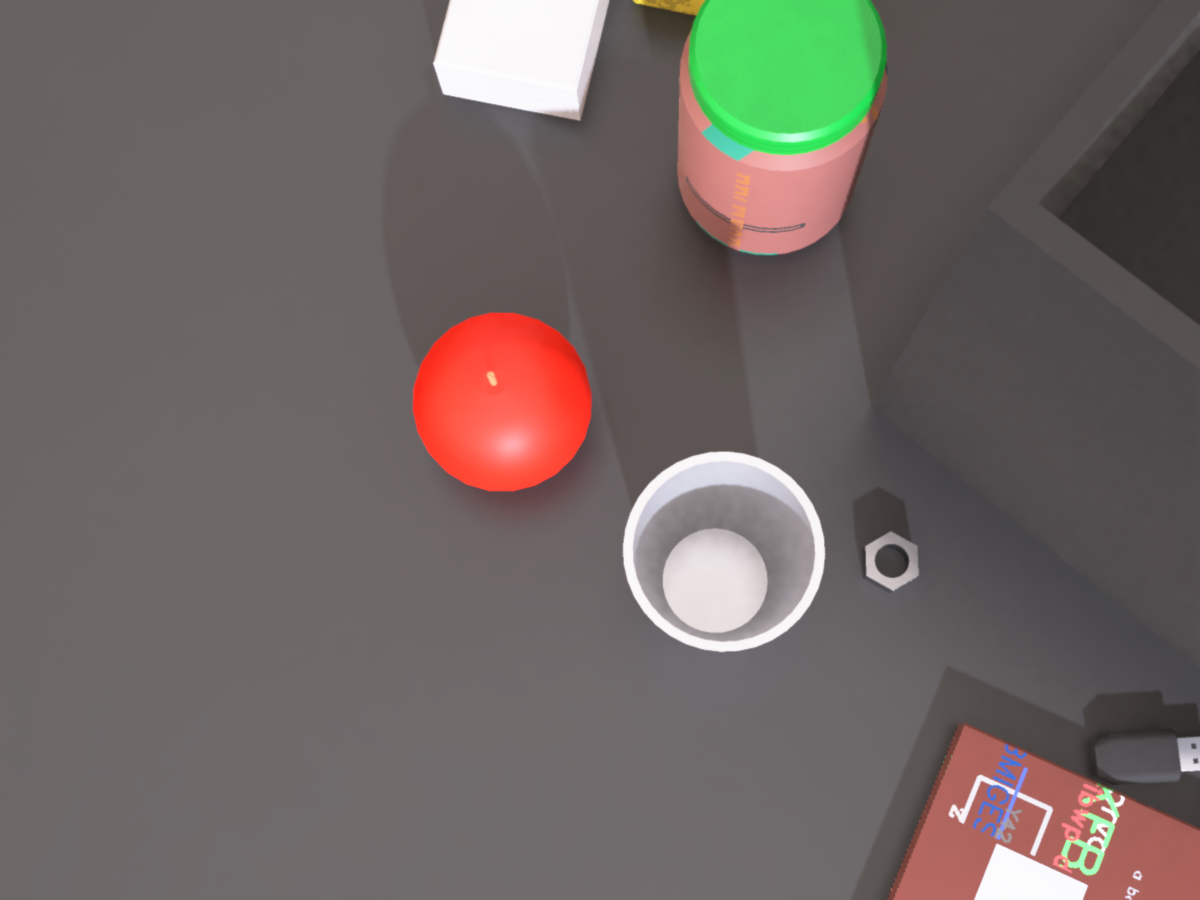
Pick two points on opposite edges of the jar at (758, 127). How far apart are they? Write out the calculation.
Physical size ~ 6.7 cm
Opposite edges: (679, 127), (874, 127)
Apparent size = 874 - 679 = 195 px
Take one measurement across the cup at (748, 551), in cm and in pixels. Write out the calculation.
Physical size ~ 6.5 cm
Opposite edges: (624, 551), (824, 551)
Apparent size = 824 - 624 = 200 px
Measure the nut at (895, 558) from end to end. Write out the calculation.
Physical size ~ 2.3 cm
Opposite edges: (863, 578), (916, 546)
Apparent size = sqrt((916 - 863)**2 + (578 - 546)**2) = 62 px
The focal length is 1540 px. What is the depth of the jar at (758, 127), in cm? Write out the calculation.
Depth = focal length * physical size / apparent size = 1540 * 6.7 / 195 = 52.9 cm
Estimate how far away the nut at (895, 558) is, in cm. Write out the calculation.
Depth = focal length * physical size / apparent size = 1540 * 2.3 / 62 = 57.1 cm
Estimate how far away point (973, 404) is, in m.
0.511
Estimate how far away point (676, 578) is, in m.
0.584
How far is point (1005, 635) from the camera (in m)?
0.579
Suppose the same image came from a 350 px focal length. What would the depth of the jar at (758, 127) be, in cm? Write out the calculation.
Depth = focal length * physical size / apparent size = 350 * 6.7 / 195 = 12.0 cm
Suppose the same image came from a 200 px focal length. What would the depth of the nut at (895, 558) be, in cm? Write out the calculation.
Depth = focal length * physical size / apparent size = 200 * 2.3 / 62 = 7.4 cm
